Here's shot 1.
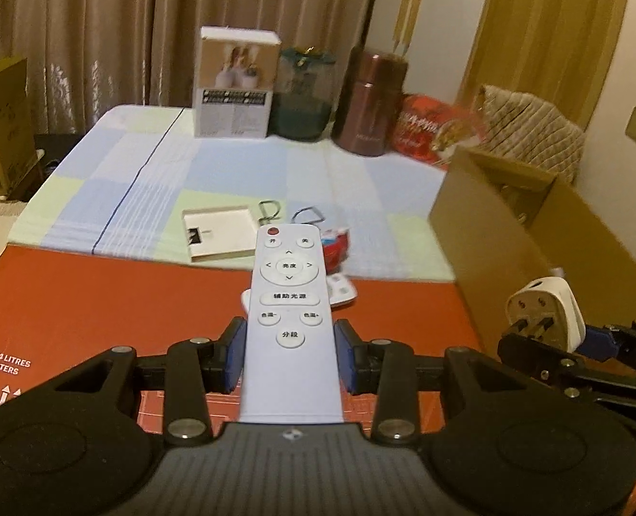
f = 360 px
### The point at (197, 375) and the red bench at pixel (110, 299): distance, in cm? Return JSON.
{"result_cm": 28}

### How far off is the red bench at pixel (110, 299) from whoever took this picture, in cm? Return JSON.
{"result_cm": 31}

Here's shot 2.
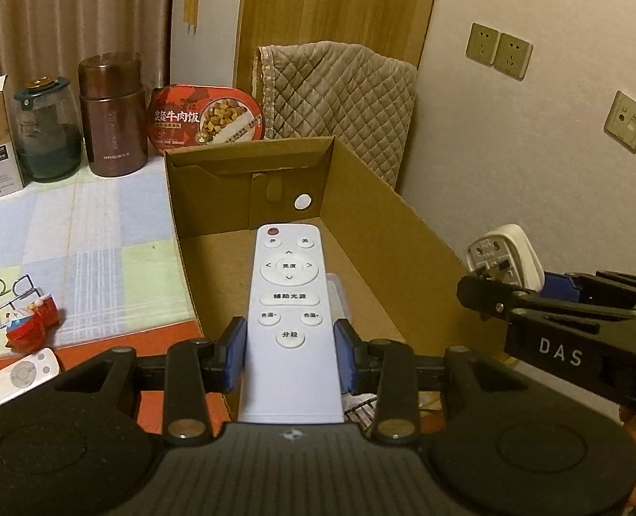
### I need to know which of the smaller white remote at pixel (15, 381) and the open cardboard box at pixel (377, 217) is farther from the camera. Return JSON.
{"result": "open cardboard box"}

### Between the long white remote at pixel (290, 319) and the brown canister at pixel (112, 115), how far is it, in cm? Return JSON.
{"result_cm": 50}

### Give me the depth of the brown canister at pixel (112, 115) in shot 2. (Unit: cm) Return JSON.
{"result_cm": 45}

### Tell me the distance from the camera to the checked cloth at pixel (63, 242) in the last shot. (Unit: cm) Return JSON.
{"result_cm": 39}

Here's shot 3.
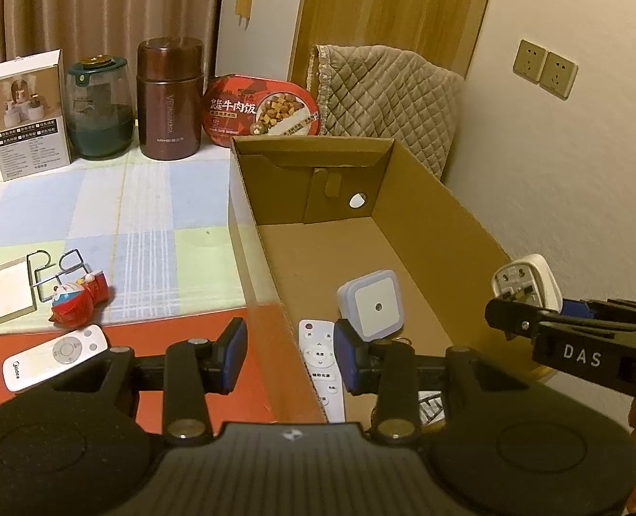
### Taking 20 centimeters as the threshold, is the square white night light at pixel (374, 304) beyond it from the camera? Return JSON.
{"result": true}

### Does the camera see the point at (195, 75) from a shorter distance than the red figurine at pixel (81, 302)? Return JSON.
{"result": false}

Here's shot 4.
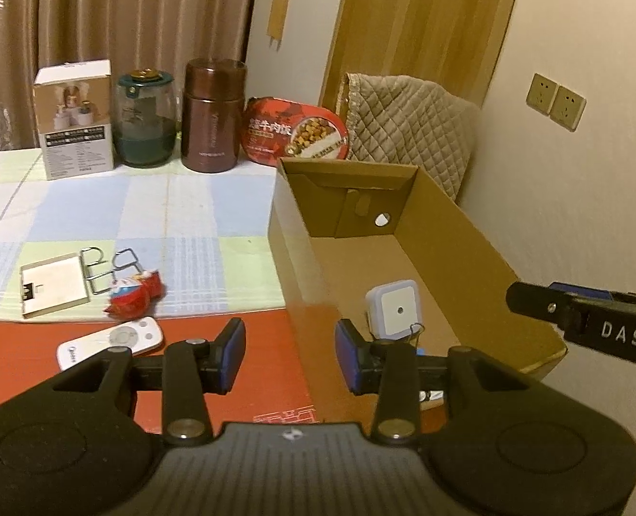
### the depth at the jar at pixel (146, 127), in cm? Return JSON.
{"result_cm": 53}

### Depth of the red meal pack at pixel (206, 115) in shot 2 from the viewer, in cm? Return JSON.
{"result_cm": 55}

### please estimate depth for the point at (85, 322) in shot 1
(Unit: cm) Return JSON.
{"result_cm": 28}

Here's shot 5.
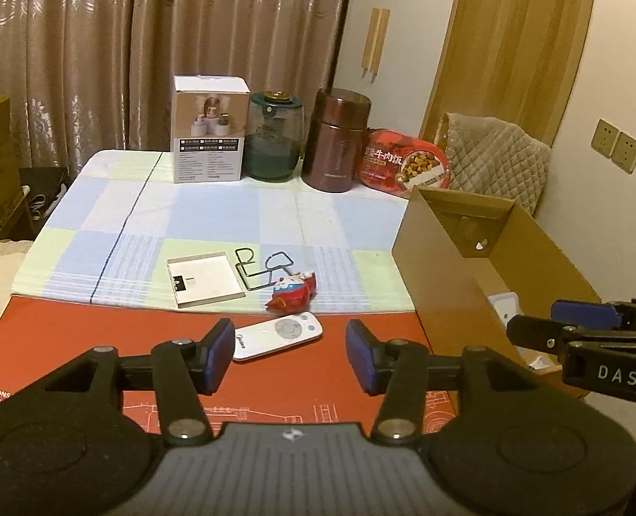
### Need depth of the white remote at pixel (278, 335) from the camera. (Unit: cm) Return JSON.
{"result_cm": 40}

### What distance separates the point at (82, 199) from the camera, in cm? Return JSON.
{"result_cm": 53}

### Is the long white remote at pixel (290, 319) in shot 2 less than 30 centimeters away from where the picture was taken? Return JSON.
{"result": true}

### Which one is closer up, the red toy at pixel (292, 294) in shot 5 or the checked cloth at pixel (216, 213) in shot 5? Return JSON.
{"result": "red toy"}

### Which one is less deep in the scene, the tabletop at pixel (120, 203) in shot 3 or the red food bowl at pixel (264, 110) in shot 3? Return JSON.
{"result": "tabletop"}

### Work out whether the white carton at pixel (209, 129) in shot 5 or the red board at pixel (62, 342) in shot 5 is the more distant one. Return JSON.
{"result": "white carton"}

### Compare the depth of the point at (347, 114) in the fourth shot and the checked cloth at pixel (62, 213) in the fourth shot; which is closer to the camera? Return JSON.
{"result": "checked cloth at pixel (62, 213) in the fourth shot"}

